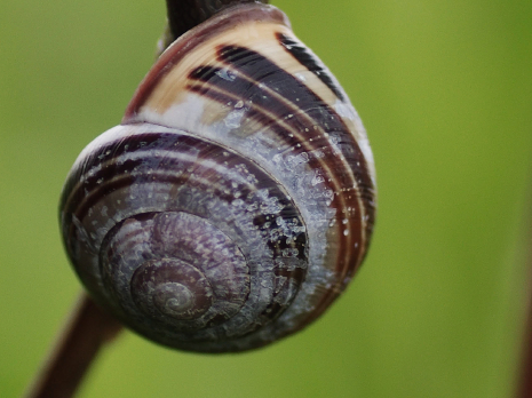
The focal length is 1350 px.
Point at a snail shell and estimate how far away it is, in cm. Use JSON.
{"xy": [225, 189], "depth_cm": 8.0}
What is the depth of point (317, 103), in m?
0.083
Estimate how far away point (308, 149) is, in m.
0.081
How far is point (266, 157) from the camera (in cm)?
8.1
